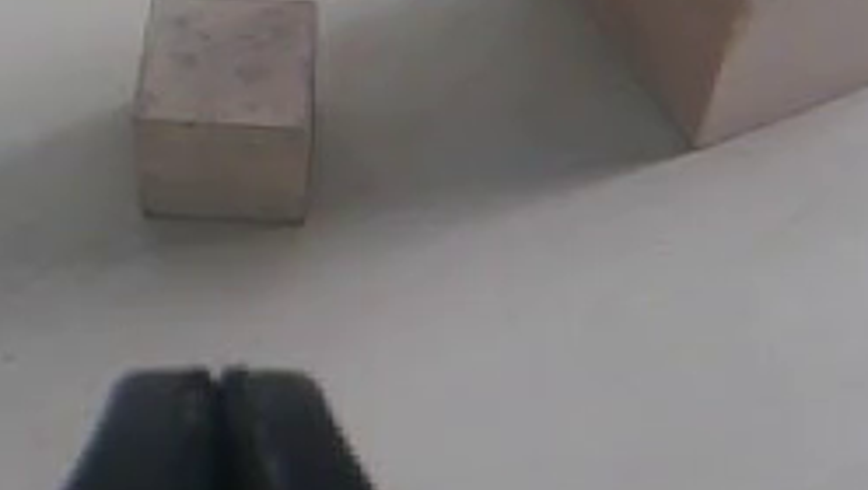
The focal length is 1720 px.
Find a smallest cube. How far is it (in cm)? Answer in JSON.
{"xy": [225, 92], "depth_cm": 38.9}
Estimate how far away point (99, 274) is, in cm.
40.4
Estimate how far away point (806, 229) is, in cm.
40.7
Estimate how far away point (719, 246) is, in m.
0.405
